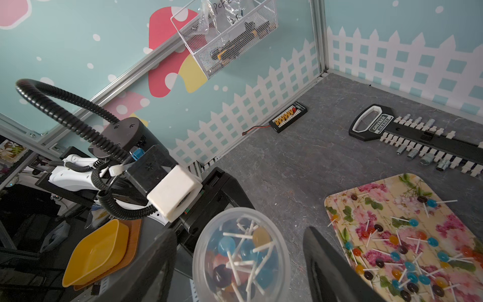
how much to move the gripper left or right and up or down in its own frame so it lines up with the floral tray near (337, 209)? Move 25.3cm right and 24.0cm down.
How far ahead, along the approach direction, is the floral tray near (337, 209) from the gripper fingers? 25.9cm forward.
